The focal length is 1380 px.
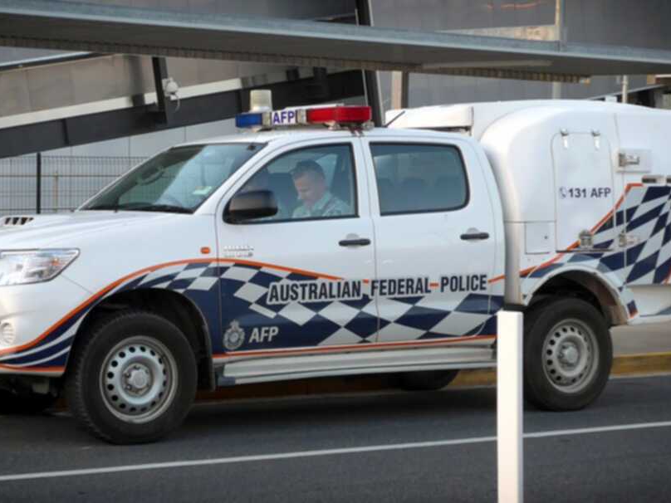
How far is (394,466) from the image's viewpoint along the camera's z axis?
7823 mm

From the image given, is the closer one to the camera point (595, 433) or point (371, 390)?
point (595, 433)

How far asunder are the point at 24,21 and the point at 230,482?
35.6ft

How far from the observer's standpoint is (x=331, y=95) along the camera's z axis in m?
27.9

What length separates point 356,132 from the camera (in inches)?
367

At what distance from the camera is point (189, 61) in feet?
85.2

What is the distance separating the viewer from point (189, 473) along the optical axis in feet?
24.8

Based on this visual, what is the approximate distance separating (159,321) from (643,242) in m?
3.89

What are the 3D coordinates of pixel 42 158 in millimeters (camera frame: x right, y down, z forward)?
(-5418, -1729, 25472)

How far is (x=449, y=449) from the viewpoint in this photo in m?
8.38

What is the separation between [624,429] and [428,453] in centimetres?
161

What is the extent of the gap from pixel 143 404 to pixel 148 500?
1471 millimetres

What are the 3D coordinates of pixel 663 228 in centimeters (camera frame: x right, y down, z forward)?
(244, -17, 1033)

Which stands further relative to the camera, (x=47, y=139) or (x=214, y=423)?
(x=47, y=139)

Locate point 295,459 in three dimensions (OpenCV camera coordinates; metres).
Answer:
(-0.23, 1.21, 8.03)

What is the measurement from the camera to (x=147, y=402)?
8.30 meters

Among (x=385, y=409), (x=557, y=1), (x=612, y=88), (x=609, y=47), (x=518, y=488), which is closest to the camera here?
(x=518, y=488)

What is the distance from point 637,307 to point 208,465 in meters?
3.93

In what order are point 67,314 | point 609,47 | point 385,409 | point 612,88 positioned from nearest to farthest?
point 67,314
point 385,409
point 609,47
point 612,88

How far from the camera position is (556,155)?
32.3 feet

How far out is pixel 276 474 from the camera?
7589mm

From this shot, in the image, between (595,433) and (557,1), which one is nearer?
(595,433)

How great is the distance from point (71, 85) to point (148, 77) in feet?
5.68
